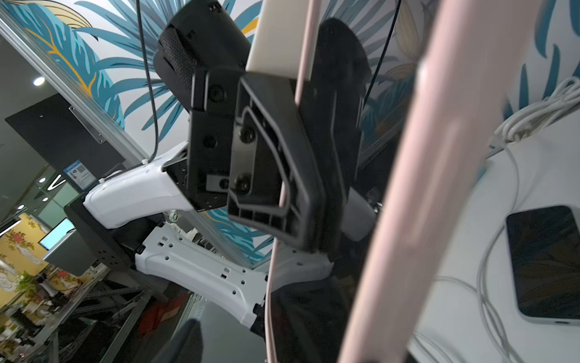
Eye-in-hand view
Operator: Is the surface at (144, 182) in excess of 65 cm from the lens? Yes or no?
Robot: no
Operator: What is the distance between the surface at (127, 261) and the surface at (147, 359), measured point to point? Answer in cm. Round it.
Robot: 280
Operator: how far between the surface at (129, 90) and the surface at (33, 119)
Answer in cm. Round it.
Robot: 28
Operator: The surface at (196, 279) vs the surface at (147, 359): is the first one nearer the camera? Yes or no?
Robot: yes
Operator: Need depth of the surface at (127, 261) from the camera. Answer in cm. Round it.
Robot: 41
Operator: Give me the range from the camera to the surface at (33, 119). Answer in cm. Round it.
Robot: 66
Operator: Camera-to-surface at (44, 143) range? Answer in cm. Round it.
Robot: 67
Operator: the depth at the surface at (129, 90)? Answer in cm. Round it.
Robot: 62
